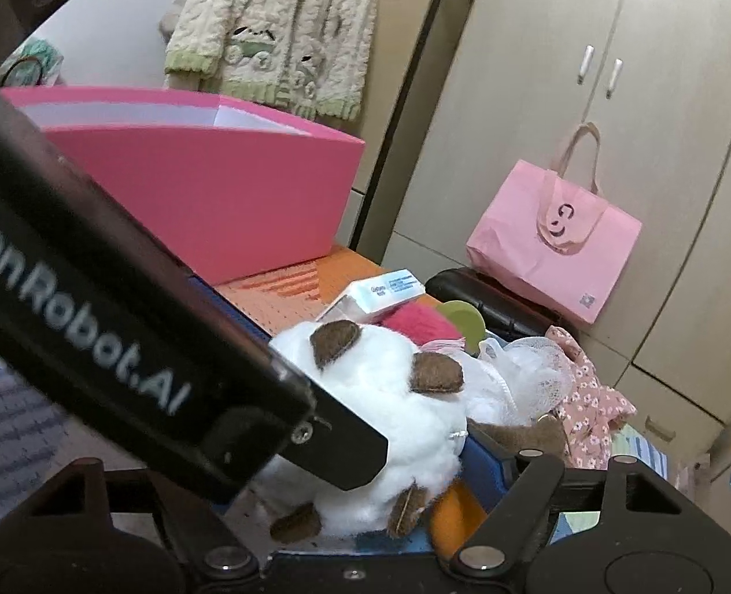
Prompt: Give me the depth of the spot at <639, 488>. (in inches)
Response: 2.8 inches

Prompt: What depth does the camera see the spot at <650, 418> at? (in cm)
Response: 88.4 centimeters

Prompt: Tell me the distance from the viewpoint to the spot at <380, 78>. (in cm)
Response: 117.0 centimeters

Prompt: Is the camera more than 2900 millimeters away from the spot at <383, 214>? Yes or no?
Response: no

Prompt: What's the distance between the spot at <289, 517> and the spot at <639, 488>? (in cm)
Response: 9.8 centimeters

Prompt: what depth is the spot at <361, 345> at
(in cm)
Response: 13.6 centimeters

